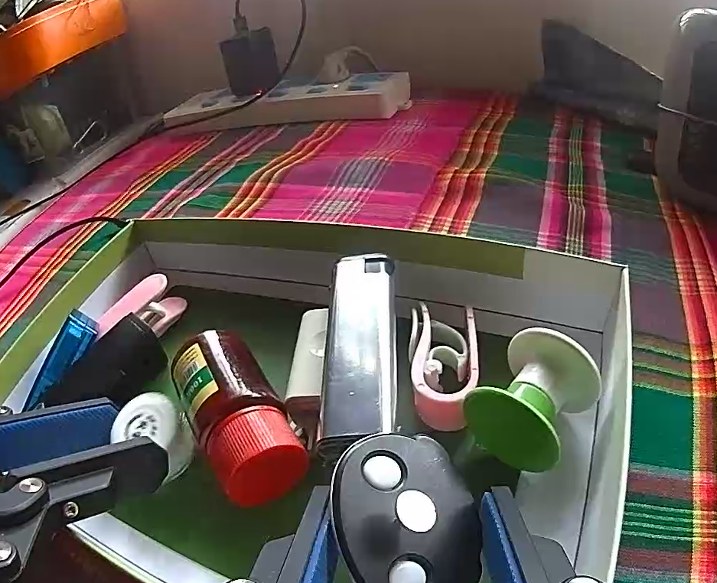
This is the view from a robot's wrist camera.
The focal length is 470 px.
> How far is the point at 625,141 from me, looking through this camera?
About 0.327 meters.
> How far back from the lens is the black three-button remote at pixel 402,532?
About 0.098 meters.
> Estimate the distance from the camera to the point at 593,239.
About 0.225 meters.
> The point at 373,73 from the black three-button remote at pixel 402,532, distance?
About 0.430 meters.
